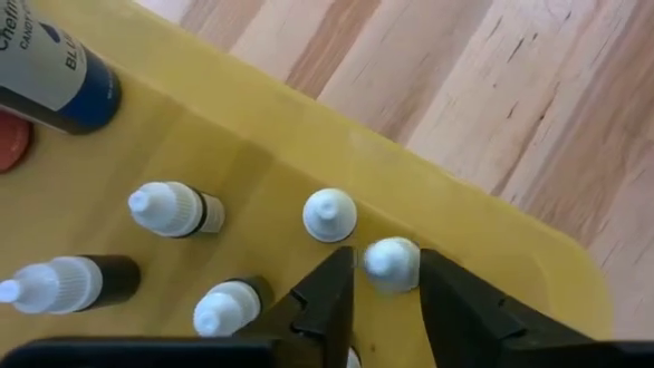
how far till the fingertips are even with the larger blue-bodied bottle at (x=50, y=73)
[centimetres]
2.6 cm
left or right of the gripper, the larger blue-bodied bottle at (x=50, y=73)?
left
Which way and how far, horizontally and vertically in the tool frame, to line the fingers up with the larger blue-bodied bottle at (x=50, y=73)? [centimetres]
11.0 cm left; 5.6 cm up
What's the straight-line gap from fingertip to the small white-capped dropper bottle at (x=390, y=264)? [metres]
0.010 m
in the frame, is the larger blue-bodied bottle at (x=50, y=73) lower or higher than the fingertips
higher
